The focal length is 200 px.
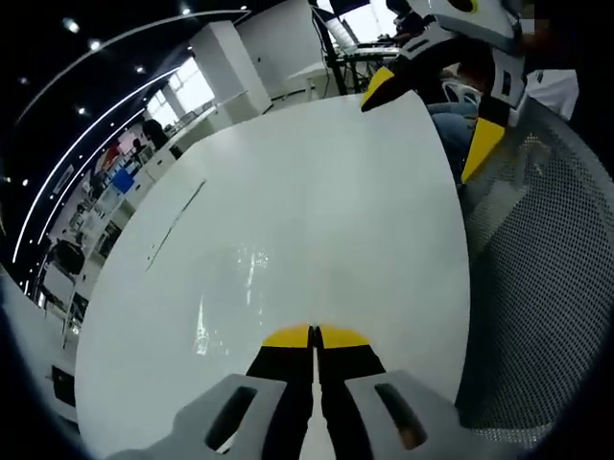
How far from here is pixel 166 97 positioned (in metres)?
3.971

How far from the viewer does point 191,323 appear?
0.236m

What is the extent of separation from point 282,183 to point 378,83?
253 mm

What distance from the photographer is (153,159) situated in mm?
1843

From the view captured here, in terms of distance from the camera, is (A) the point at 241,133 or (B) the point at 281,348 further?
(A) the point at 241,133

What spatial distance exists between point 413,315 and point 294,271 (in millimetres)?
143

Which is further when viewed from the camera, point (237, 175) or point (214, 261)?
point (237, 175)

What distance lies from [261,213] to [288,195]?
54 millimetres

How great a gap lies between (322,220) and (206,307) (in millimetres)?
207

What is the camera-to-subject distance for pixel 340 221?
0.262m

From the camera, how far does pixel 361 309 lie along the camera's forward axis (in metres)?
0.186

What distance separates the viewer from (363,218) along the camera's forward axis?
0.253 meters

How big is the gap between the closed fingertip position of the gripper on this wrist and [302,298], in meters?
0.093

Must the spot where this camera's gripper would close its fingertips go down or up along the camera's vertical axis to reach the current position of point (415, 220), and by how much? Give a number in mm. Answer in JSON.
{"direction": "up", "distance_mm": 62}

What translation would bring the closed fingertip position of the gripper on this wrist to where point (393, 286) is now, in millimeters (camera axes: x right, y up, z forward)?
(86, -6, 64)

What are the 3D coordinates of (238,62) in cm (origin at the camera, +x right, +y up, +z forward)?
(-159.1, 364.1, 305.7)

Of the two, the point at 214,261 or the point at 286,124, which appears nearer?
the point at 214,261

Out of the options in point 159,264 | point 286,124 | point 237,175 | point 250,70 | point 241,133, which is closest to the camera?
point 159,264

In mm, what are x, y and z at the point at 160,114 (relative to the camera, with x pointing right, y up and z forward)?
(-4491, 3445, 4016)

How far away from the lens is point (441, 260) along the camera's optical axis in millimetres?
183

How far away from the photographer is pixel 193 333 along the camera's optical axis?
0.224 meters

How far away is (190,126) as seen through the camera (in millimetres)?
2491

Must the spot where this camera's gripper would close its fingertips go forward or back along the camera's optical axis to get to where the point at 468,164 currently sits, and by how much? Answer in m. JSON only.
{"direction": "back", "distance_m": 0.025}

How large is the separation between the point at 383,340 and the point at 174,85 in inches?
275.84

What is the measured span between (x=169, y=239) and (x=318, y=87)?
2.344 m

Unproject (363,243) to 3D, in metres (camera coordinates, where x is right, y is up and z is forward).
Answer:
(0.060, -0.016, 0.231)

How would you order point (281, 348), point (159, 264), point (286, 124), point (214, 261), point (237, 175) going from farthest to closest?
point (286, 124) > point (237, 175) > point (159, 264) > point (214, 261) > point (281, 348)
